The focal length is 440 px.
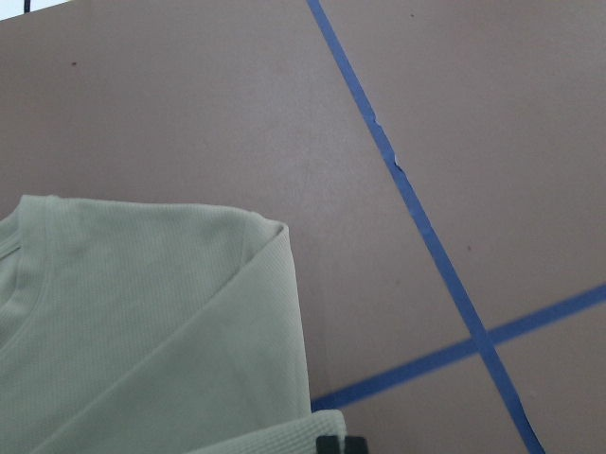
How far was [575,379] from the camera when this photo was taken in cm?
26.3

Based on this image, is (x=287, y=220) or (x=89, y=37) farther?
(x=89, y=37)

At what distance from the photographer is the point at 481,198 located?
0.313 metres

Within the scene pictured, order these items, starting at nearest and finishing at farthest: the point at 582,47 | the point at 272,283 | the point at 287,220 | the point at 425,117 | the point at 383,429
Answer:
the point at 383,429 → the point at 272,283 → the point at 287,220 → the point at 425,117 → the point at 582,47

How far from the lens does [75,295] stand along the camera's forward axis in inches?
11.46

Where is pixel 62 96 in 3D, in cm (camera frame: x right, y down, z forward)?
(-19.9, -10.7, 36.1)

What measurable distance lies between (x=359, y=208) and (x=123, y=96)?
21.5 cm

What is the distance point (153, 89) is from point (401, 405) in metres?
0.302

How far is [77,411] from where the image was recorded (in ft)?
0.858

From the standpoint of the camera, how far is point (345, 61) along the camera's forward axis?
366 millimetres

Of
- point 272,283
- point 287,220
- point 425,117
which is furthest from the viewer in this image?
point 425,117

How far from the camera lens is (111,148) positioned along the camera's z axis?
1.111 feet

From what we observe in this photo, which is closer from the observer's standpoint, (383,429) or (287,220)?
(383,429)

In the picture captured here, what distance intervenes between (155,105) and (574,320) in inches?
13.39

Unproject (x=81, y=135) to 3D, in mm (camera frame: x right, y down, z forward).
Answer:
(-175, -71, 344)

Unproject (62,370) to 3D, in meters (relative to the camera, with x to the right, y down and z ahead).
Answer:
(-0.151, 0.090, 0.272)

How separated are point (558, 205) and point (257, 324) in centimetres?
22.5

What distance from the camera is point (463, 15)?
0.382 metres

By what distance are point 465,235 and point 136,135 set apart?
0.257 m

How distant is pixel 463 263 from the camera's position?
0.965 feet

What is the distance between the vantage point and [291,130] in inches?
13.40

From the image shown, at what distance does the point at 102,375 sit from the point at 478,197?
0.908 feet

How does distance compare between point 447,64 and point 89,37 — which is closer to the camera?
point 447,64
